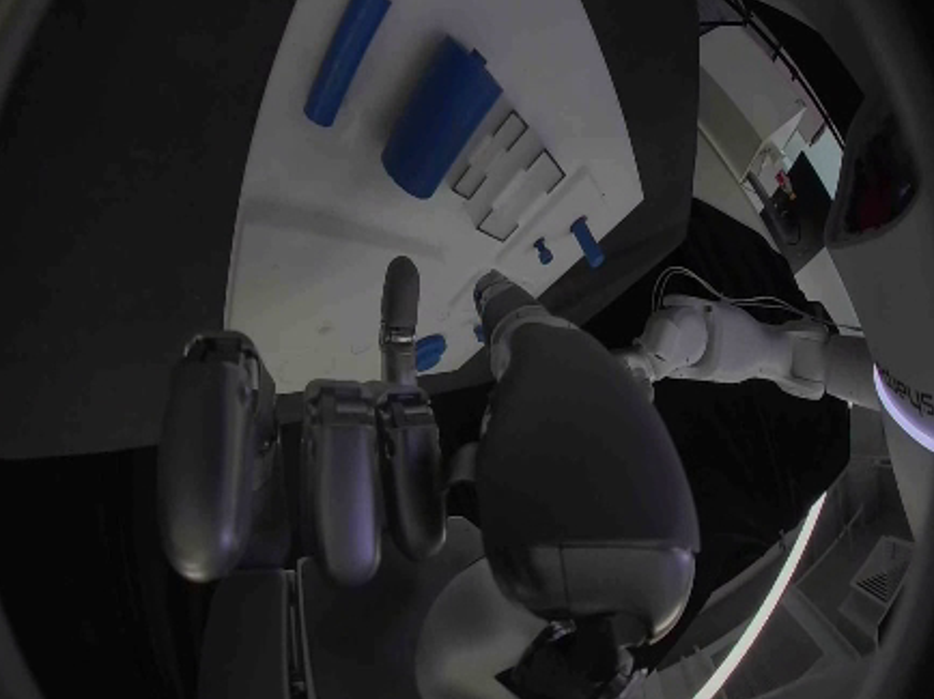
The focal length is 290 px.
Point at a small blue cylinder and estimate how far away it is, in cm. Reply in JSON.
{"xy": [457, 93], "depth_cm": 10.3}
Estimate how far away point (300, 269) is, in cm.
16.3
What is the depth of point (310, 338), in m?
0.224
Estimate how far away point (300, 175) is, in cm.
12.7
